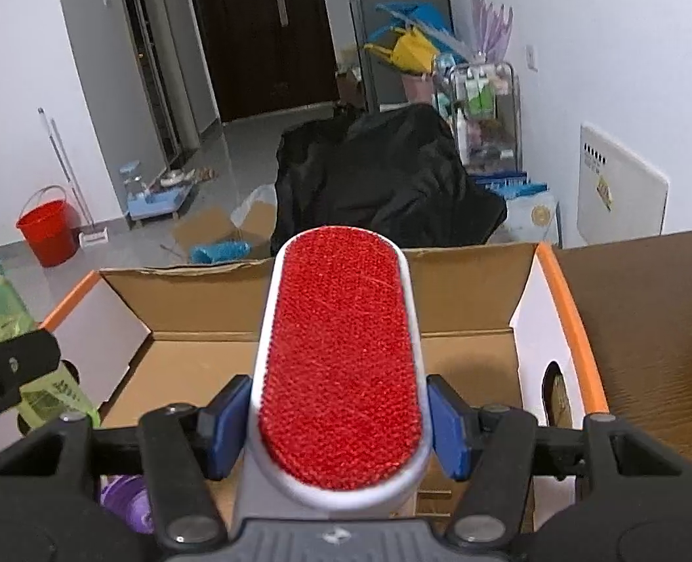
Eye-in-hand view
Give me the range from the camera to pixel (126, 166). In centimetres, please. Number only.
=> 255.4
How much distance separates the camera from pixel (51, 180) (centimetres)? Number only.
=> 239.2
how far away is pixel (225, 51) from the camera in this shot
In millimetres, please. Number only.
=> 4101
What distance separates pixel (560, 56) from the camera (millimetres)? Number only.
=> 1224
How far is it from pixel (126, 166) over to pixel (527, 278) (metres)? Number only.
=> 2.717
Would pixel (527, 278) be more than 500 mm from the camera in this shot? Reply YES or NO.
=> NO
